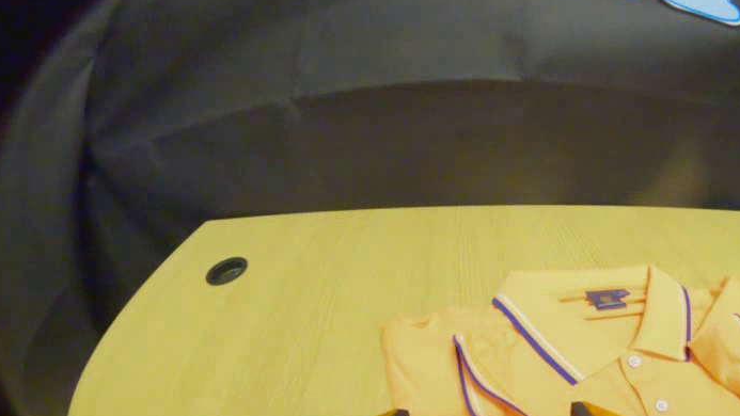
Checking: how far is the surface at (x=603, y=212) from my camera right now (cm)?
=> approximately 37.6 cm
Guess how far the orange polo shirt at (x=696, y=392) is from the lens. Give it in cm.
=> approximately 11.1 cm
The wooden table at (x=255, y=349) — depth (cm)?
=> approximately 25.3 cm
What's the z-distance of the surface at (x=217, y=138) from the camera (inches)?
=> approximately 20.7 in
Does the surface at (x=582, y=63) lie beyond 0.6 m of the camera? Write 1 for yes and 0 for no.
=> 0
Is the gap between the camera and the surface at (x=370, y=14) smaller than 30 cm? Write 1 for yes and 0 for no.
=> 0
